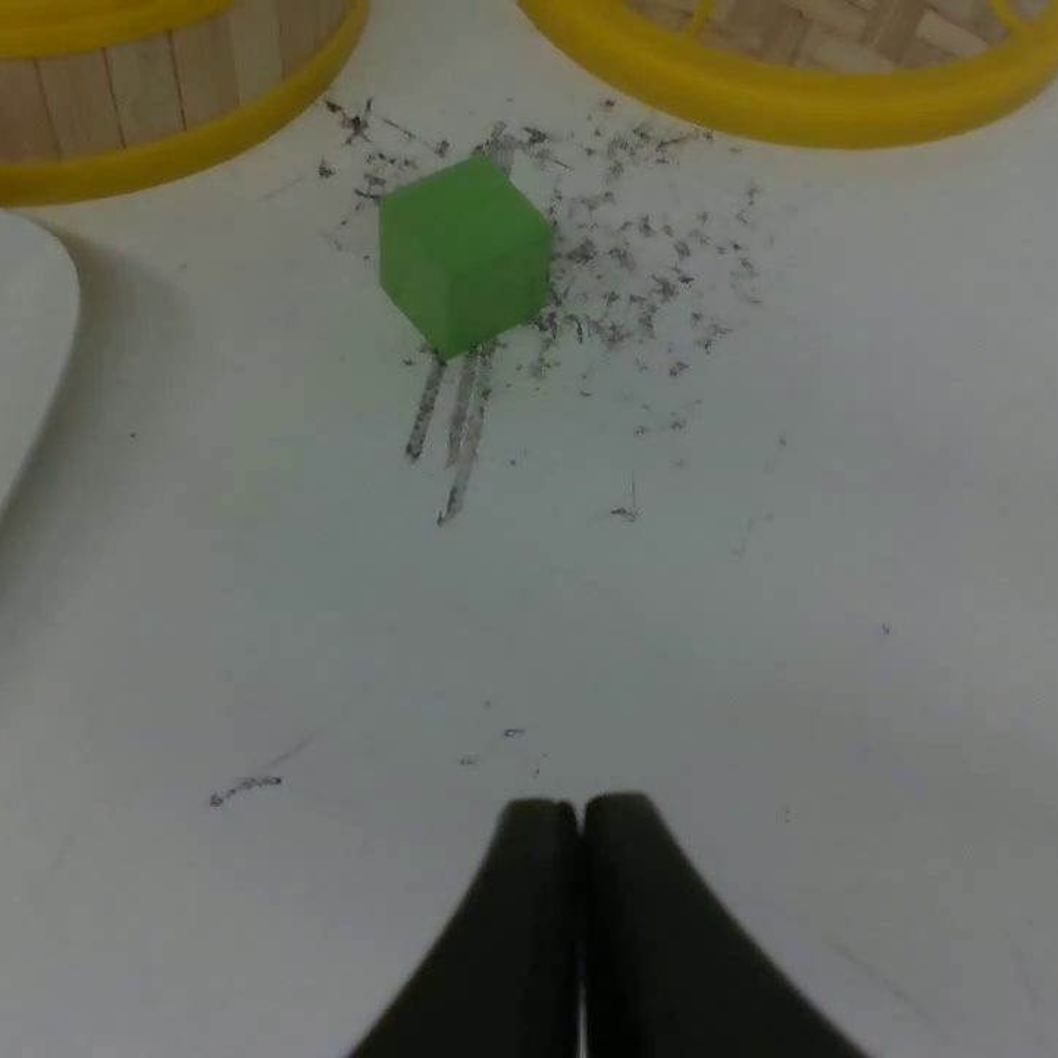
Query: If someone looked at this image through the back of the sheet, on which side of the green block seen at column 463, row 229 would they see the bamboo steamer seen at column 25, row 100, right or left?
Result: right
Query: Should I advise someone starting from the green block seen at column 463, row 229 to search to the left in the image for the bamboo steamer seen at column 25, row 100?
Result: yes
